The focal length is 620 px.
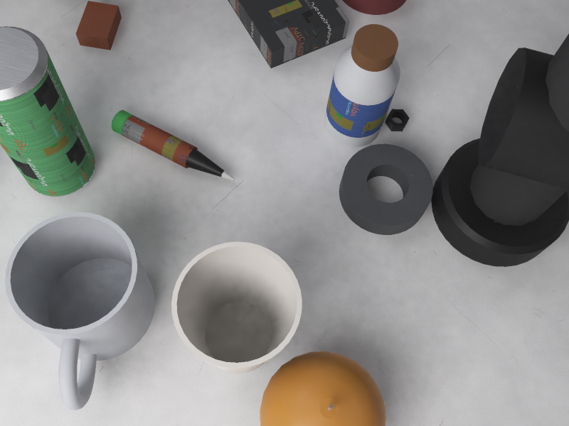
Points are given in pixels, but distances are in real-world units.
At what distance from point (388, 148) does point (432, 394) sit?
7.25 inches

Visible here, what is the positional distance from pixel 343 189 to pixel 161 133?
14.6cm

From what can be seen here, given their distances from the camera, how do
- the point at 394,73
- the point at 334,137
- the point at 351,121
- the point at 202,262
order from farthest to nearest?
the point at 334,137, the point at 351,121, the point at 394,73, the point at 202,262

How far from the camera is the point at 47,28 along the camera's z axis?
0.533 metres

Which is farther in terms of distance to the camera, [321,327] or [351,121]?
[351,121]

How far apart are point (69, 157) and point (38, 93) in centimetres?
7.5

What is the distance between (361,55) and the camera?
1.365 ft

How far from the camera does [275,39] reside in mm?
513

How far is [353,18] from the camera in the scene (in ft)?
1.826

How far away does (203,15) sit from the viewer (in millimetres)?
548

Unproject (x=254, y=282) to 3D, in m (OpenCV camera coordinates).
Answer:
(-0.019, 0.046, 0.411)

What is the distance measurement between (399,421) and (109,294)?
217 millimetres

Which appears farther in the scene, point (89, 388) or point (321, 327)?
point (321, 327)

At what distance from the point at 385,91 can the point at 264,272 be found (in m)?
0.156

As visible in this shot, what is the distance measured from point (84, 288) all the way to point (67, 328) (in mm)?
29

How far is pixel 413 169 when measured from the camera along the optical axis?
475 millimetres

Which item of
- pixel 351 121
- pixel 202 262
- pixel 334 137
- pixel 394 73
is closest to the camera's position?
pixel 202 262

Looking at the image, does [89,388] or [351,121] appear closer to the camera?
[89,388]

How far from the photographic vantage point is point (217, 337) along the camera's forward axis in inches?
16.94

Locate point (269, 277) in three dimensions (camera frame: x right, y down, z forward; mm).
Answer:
(-9, 41, 393)

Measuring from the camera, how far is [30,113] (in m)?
0.371

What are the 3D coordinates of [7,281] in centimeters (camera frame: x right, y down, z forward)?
(-16.0, 4.0, 36.2)

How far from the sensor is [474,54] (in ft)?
1.797
